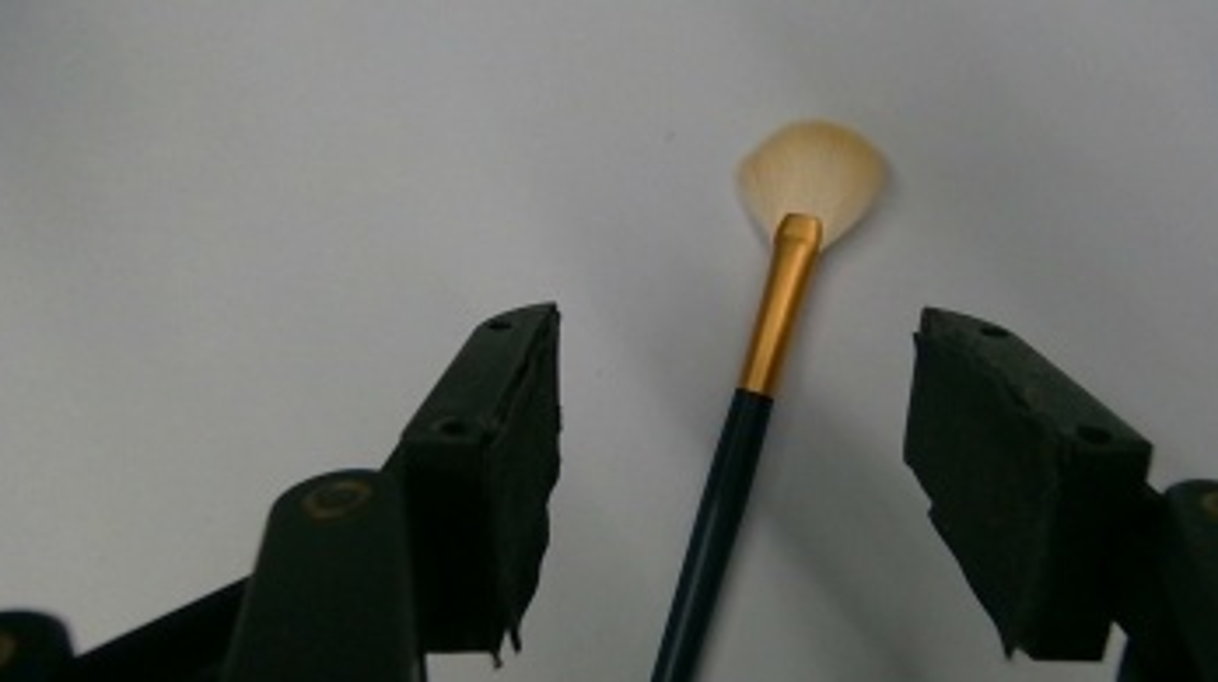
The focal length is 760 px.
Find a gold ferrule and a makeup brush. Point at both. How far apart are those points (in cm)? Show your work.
Gold ferrule: pixel (799, 236), depth ~ 14.4 cm
Makeup brush: pixel (813, 173), depth ~ 14.5 cm
Gap in the image plane ~ 1.3 cm
Depth gap = 14.5 - 14.4 = 0.1 cm
Distance = sqrt(gap in the image plane**2 + depth gap**2) = sqrt(1.3**2 + 0.1**2) = 1.3 cm
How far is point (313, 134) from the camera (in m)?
0.17
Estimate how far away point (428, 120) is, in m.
0.17
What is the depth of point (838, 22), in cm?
15.8
